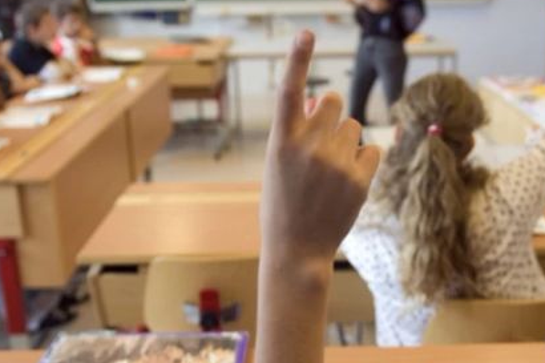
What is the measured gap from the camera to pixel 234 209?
2192 mm

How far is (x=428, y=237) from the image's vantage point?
1427 millimetres

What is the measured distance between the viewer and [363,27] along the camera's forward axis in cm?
433

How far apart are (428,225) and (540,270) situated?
0.39 metres

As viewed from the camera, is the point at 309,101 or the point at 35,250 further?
the point at 35,250

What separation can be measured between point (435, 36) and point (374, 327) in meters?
4.28

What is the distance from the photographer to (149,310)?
67.6 inches

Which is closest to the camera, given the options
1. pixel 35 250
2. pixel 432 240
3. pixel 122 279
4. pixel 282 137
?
pixel 282 137

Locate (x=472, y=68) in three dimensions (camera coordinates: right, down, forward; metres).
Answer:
(1.62, -0.91, 6.53)

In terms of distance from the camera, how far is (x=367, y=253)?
1574 millimetres

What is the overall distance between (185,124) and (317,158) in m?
5.50

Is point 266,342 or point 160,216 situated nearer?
point 266,342

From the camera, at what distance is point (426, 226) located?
143 centimetres

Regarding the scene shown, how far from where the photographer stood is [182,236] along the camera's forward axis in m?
2.01

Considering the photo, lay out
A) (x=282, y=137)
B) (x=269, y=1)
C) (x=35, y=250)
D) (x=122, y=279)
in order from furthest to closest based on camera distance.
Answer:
1. (x=269, y=1)
2. (x=35, y=250)
3. (x=122, y=279)
4. (x=282, y=137)

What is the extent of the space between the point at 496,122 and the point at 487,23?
121 inches

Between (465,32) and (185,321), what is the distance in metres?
5.28

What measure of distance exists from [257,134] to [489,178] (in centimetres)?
409

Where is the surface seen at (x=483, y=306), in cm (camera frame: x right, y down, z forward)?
(37, 22, 138)

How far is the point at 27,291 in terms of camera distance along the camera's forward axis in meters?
3.30

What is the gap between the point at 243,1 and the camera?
20.8 feet

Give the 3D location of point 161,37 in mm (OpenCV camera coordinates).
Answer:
(-827, -1074, 6275)

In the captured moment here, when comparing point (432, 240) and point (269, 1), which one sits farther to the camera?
point (269, 1)
